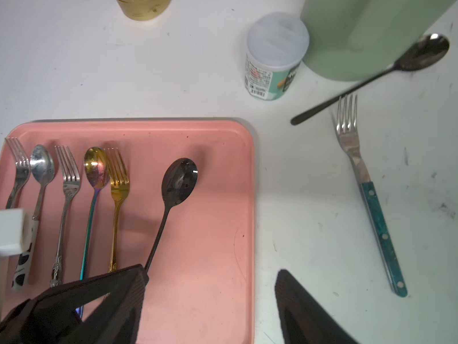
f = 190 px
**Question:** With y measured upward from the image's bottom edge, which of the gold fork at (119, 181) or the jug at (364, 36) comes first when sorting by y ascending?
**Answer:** the gold fork

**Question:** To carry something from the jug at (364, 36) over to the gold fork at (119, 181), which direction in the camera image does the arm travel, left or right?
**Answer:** left

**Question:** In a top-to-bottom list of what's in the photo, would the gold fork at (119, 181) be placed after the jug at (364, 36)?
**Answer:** yes

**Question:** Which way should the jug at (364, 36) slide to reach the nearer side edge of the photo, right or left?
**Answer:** right

